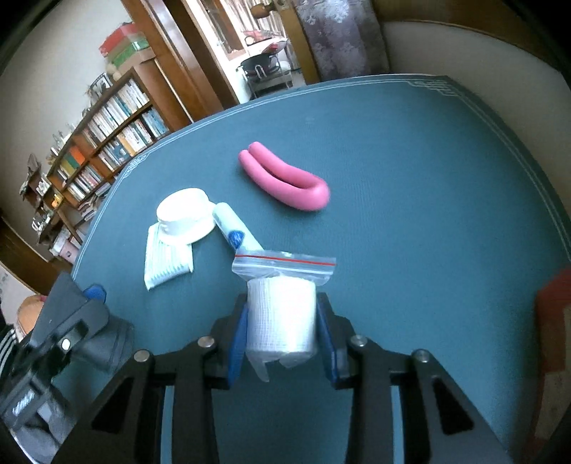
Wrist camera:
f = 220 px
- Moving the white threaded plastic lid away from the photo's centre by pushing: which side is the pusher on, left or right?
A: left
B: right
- B
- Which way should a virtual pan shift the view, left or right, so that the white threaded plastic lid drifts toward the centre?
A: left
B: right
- A
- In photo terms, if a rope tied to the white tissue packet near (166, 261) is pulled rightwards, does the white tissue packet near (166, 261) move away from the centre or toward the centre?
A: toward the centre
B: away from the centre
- A
